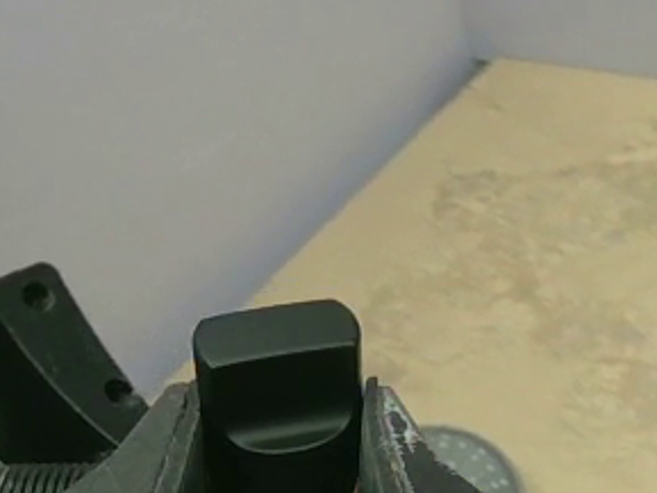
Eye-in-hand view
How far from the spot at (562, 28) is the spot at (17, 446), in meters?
0.769 m
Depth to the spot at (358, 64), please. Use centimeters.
85.6 cm
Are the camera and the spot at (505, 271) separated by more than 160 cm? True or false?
false
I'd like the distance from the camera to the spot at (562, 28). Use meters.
0.872 m
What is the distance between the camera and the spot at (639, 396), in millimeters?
587 mm
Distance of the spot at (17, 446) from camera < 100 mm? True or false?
false
